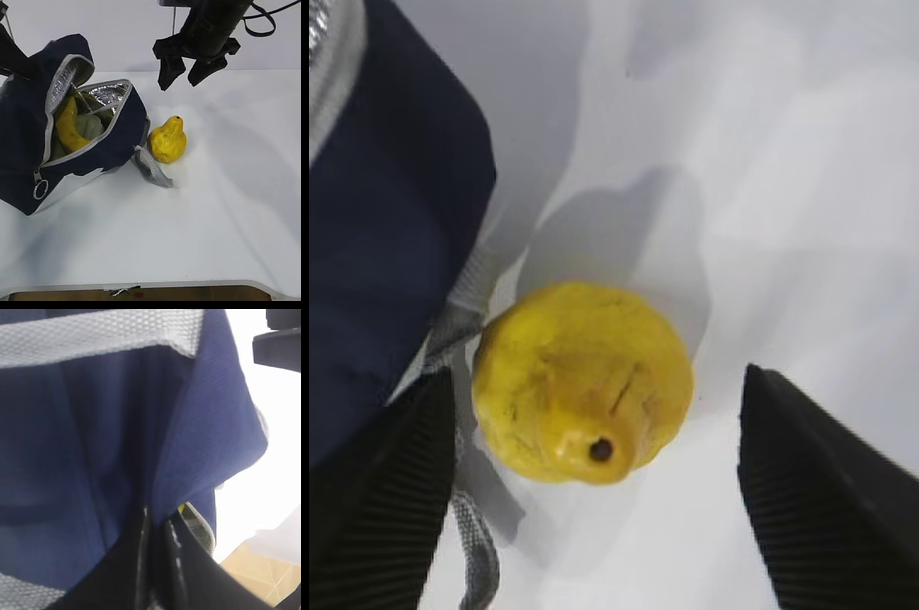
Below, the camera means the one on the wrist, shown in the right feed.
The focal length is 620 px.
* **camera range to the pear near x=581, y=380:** 19.5 cm
